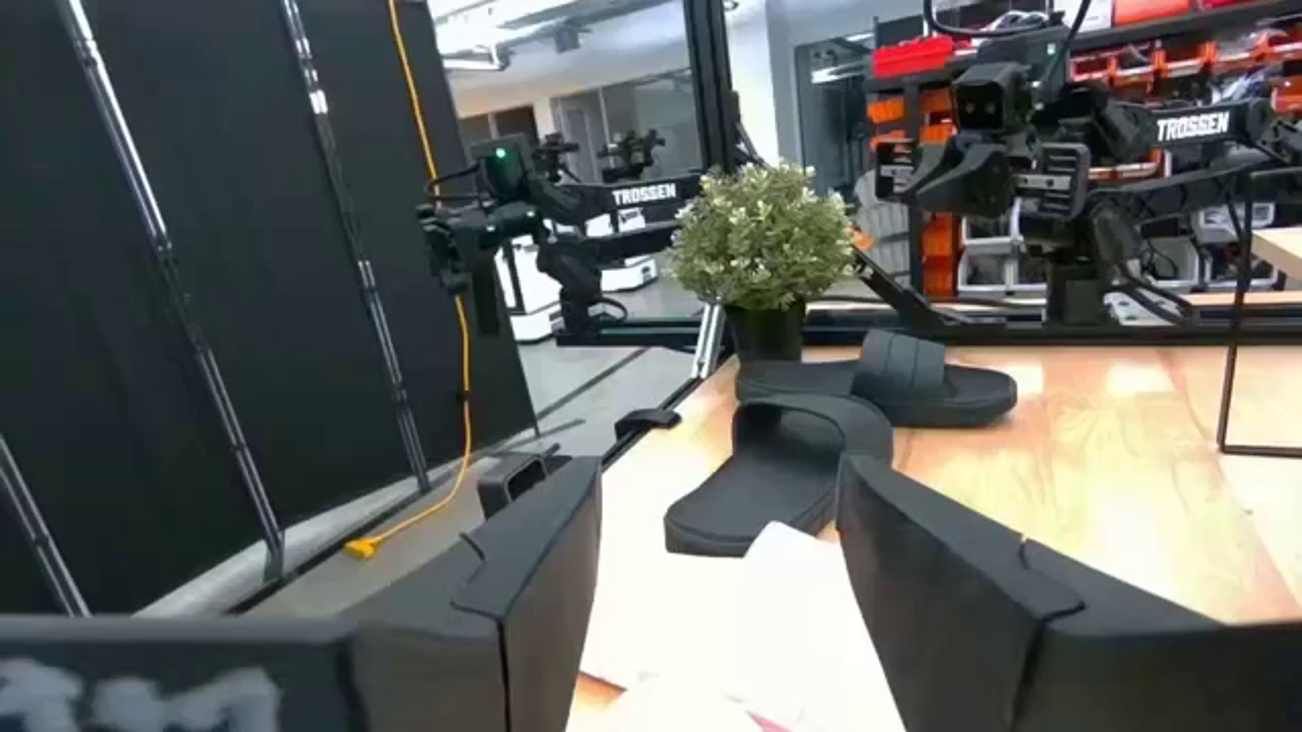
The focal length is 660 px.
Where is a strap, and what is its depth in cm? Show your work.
Position in the image: (902, 362)
Endpoints: (862, 361), (943, 381)
Apparent span = sqrt((943 - 862)**2 + (381 - 361)**2) = 83 px
Real span ~ 6.5 cm
Depth = focal length * real span / apparent span = 660 * 6.5 / 83 = 51.7 cm
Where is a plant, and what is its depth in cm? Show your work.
Position in the image: (761, 253)
Endpoints: (676, 235), (849, 235)
Apparent span = 849 - 676 = 173 px
Real span ~ 16.5 cm
Depth = focal length * real span / apparent span = 660 * 16.5 / 173 = 62.9 cm
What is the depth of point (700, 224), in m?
0.631
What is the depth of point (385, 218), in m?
2.455
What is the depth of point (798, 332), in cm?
65.9
